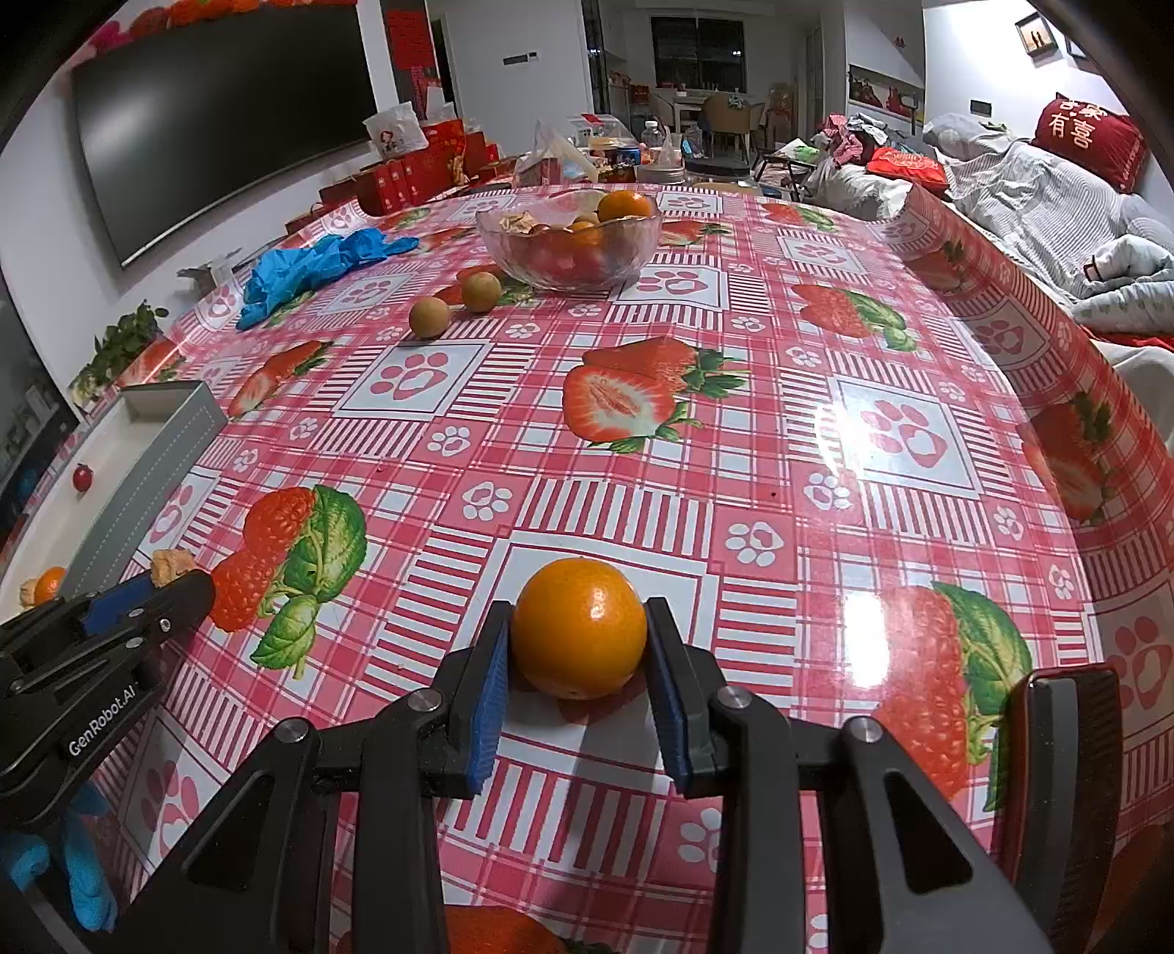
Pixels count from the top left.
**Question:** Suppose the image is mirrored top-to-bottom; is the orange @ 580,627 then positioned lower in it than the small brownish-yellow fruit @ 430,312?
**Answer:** no

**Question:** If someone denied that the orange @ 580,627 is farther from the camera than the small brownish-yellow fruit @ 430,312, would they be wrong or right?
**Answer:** right

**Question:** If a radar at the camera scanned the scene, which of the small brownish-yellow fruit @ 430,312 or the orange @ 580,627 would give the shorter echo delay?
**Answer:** the orange

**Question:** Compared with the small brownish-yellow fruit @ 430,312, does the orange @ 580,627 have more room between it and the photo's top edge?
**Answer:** yes

